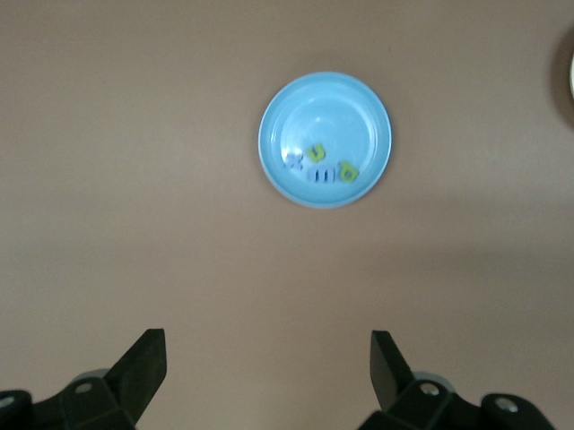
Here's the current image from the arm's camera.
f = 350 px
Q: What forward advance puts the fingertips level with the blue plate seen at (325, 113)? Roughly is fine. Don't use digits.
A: thirty-nine centimetres
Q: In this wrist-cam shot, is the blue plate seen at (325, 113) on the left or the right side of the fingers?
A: right
